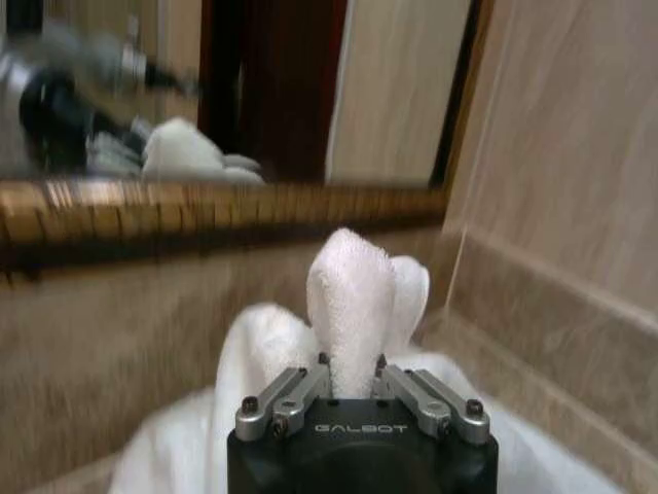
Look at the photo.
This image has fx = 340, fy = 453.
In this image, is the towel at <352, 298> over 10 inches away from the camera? No
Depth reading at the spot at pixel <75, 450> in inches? 9.7
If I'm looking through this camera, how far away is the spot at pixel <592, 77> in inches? 17.6
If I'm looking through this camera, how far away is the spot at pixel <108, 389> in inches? 9.9
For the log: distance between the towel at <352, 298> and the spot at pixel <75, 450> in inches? 9.0
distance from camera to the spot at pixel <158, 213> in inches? 9.2
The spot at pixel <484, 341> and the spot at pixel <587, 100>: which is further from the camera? spot at pixel <484, 341>
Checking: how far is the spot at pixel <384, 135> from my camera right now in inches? 27.3
